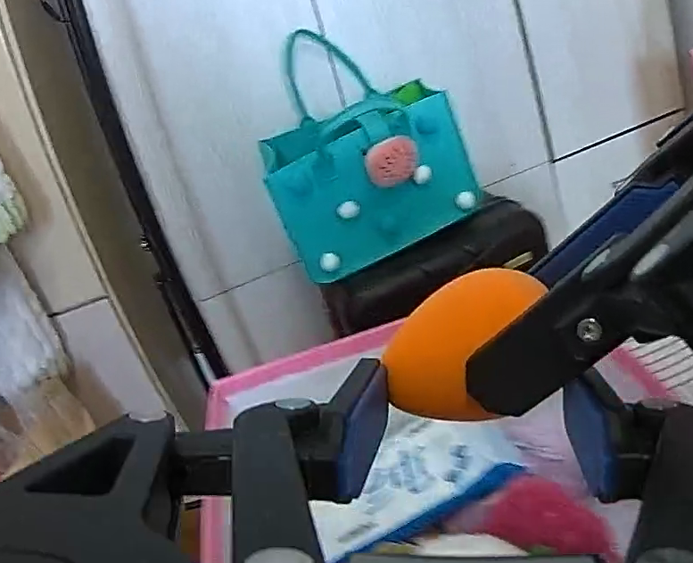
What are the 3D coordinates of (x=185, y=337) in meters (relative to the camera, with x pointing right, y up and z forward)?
(-0.359, -0.126, 1.441)

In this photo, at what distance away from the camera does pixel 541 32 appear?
111.7 cm

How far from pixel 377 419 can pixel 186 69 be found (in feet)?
3.19

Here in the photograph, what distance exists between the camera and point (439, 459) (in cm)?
34.9

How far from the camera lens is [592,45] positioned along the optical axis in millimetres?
1148

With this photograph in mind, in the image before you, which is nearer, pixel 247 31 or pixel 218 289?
pixel 247 31

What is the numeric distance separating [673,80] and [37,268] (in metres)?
1.32

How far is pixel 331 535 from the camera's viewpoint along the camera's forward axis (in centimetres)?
33.8

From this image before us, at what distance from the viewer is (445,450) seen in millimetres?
352

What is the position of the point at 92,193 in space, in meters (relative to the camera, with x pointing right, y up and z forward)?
(-0.502, 0.160, 1.230)

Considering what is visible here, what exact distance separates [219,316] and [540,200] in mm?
644

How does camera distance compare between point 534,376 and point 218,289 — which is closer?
point 534,376

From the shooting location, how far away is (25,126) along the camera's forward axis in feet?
3.51

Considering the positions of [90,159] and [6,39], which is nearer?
[6,39]

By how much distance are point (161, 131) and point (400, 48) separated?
42.3 cm

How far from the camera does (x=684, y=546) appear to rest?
63mm

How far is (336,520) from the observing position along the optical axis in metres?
0.35

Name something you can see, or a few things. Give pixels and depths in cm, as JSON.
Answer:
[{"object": "red fluffy toy", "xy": [548, 517], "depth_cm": 27.3}]
